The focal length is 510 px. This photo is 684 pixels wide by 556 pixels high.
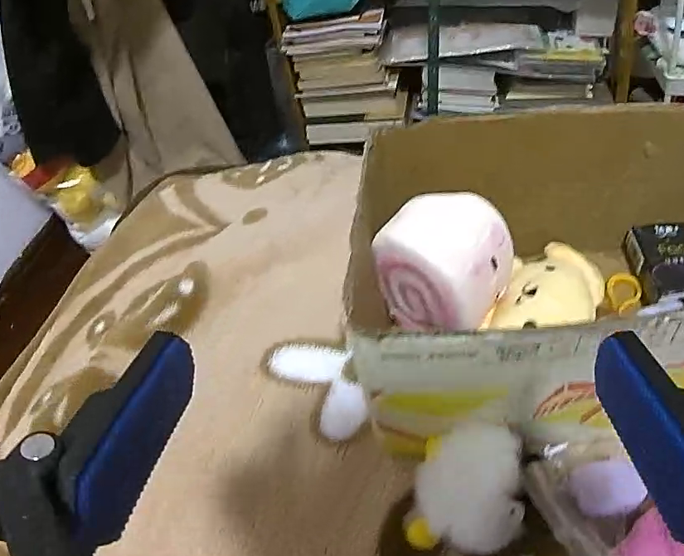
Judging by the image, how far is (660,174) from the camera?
26.8 cm

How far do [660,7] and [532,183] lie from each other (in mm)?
730

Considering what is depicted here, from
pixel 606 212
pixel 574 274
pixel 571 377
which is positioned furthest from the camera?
pixel 606 212

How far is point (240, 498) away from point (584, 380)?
18.0cm

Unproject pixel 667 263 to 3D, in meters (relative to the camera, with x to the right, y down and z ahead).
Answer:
(0.197, -0.002, 0.267)

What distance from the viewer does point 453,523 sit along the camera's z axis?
0.20 meters

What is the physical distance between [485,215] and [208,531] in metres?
0.22

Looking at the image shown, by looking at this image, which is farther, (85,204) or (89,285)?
(85,204)

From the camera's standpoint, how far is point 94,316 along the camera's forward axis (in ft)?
1.29

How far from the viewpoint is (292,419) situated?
0.28 metres

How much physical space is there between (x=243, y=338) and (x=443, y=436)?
0.509ft

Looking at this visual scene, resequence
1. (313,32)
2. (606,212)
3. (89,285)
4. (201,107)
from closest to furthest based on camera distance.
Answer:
(606,212)
(89,285)
(313,32)
(201,107)

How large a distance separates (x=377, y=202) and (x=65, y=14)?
78.8 centimetres

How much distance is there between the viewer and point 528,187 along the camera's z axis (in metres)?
0.29

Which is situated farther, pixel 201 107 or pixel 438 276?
pixel 201 107

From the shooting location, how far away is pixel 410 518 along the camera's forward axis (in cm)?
23.1

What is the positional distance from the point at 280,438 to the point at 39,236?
42.47 inches

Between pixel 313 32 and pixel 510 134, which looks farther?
pixel 313 32

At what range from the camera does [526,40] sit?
33.39 inches

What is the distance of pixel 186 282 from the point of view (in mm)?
363

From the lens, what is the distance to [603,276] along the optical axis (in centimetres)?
30.1

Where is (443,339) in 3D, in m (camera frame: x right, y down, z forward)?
(0.034, 0.021, 0.171)

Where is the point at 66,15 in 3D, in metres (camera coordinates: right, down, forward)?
(-0.500, -0.430, 0.717)
